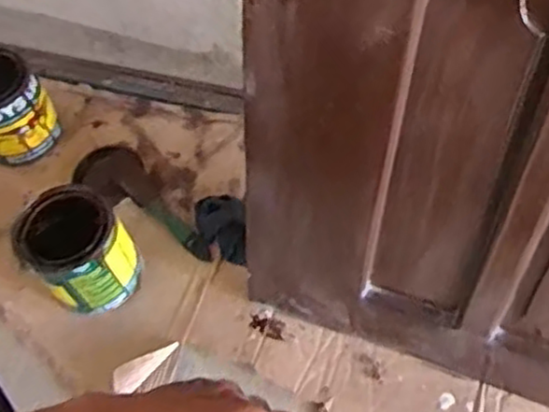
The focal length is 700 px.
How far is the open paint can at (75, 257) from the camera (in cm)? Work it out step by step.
Opposite edges: (31, 202), (128, 299)
Actual size ≈ 16.0 cm
Size in the image = √((128 − 31)² + (299 − 202)²) = 137 px
Depth = focal length × actual size / size in the image = 700 × 16.0 / 137 = 81.8 cm
